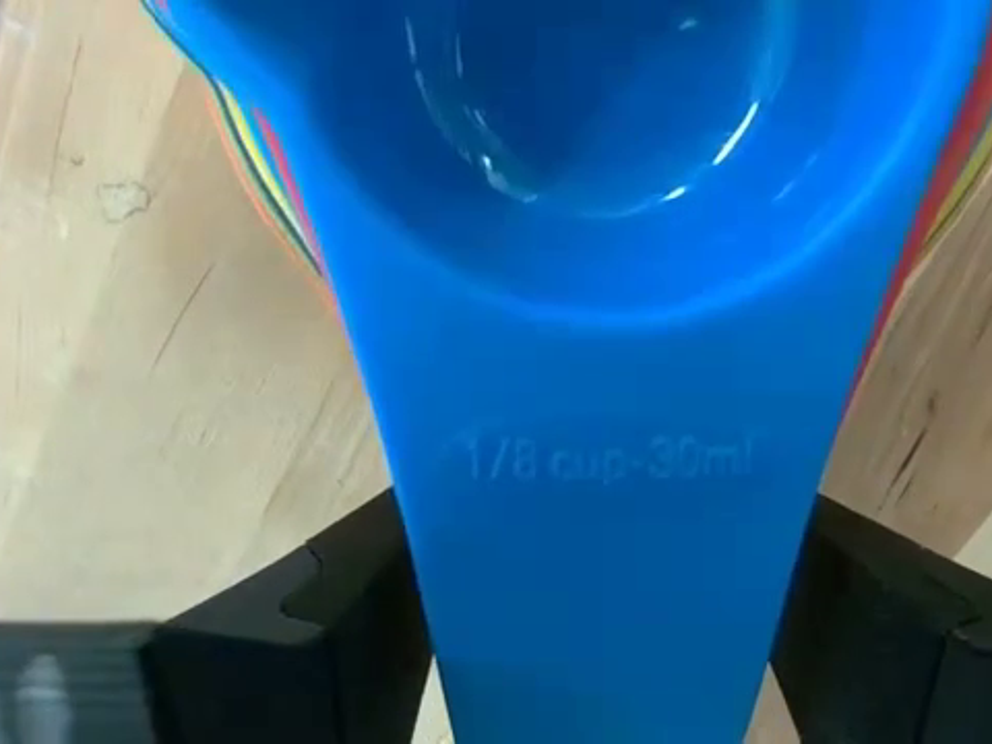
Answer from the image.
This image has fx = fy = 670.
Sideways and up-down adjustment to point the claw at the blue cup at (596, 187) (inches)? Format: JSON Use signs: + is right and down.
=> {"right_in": 0, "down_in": -2}
